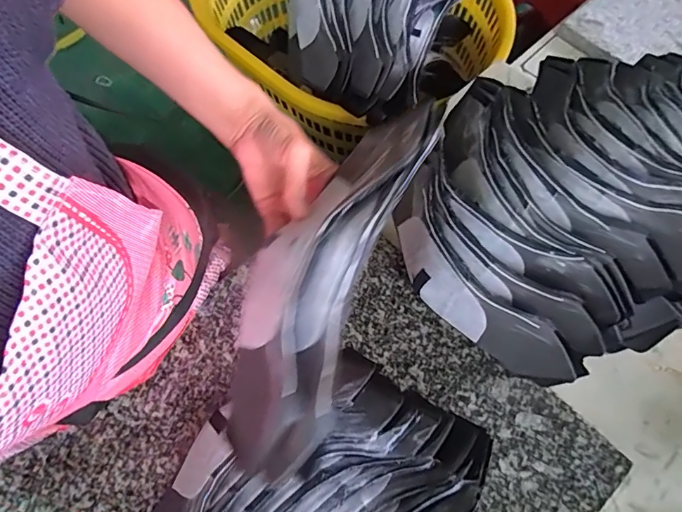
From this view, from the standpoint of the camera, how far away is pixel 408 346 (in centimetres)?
53.4

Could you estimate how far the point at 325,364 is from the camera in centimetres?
32.9

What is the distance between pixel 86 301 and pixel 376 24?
0.563 metres

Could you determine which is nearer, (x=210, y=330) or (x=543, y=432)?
(x=543, y=432)

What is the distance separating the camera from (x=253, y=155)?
1.356 feet

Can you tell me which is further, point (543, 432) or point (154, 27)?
point (543, 432)

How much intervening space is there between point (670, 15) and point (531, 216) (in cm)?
57.8

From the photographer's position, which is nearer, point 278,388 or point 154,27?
point 278,388

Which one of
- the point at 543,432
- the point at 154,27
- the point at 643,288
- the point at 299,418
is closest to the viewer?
the point at 299,418

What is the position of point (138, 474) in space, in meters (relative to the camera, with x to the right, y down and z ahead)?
(-0.208, 0.224, 0.487)

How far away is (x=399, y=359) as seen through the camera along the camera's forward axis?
528 millimetres

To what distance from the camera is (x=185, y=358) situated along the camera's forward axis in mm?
534

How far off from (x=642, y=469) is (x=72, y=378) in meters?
0.536

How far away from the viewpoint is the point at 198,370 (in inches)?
20.83

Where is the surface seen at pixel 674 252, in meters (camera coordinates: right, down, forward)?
(0.302, -0.004, 0.430)

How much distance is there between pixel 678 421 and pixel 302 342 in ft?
1.443

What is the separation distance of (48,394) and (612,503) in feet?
1.696

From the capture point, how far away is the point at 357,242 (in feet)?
1.109

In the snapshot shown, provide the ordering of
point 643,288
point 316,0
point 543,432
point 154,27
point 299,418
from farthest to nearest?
point 316,0 > point 543,432 > point 643,288 > point 154,27 > point 299,418

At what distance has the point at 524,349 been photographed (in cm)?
45.6

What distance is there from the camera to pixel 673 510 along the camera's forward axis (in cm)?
47.3

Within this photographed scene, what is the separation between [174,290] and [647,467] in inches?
20.30

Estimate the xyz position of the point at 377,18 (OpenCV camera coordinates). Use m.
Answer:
(0.051, -0.334, 0.667)
